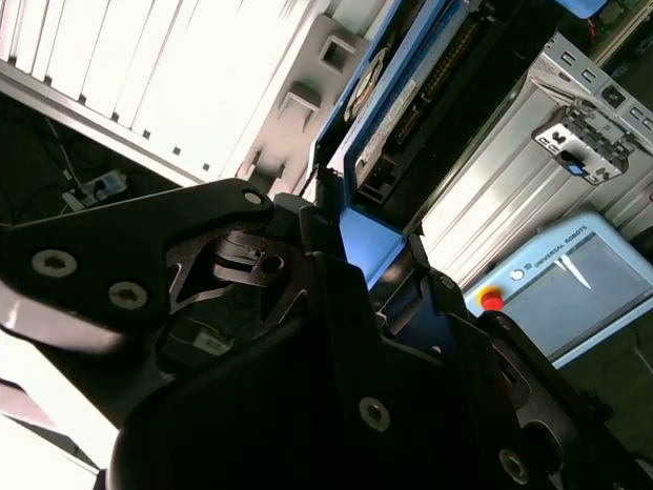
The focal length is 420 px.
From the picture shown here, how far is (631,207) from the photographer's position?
548 mm

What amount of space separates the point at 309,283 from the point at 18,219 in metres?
1.75

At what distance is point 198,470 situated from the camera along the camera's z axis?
0.05m

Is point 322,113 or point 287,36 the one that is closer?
point 287,36

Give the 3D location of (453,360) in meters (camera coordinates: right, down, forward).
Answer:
(0.028, 0.025, 0.092)

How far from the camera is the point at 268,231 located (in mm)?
109

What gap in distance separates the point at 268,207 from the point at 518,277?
1.765 ft

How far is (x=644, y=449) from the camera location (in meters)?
2.18

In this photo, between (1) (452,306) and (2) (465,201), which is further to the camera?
(2) (465,201)

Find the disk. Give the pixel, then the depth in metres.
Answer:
[405, 107], 0.131 metres

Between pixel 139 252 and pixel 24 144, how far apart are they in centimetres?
160.2

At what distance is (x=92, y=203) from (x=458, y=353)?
5.194ft

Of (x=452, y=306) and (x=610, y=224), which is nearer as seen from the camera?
(x=452, y=306)

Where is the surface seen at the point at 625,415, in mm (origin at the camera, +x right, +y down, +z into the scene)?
(1472, 843, 2039)

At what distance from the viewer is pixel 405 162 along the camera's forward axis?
0.13m

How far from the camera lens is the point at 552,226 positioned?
53.5 centimetres

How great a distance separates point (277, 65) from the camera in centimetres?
45.9

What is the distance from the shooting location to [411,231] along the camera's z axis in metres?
0.14
